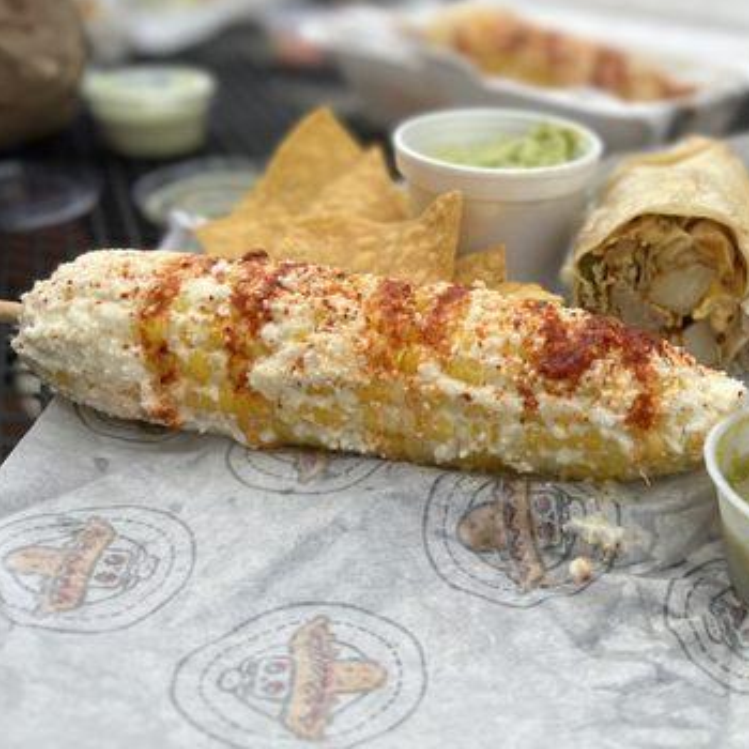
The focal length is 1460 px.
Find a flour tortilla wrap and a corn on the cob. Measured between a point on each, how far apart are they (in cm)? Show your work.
Flour tortilla wrap: pixel (675, 249), depth ≈ 42.2 cm
Corn on the cob: pixel (367, 367), depth ≈ 37.5 cm
Gap in the image plane ≈ 8.9 cm
Depth gap = 42.2 - 37.5 = 4.7 cm
Total distance = √(gap in the image plane² + depth gap²) = √(8.9² + 4.7²) = 10.1 cm
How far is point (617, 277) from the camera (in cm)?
42.7
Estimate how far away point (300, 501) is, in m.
0.371
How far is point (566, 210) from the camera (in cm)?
45.9
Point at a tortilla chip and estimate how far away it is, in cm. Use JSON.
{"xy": [377, 242], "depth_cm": 43.5}
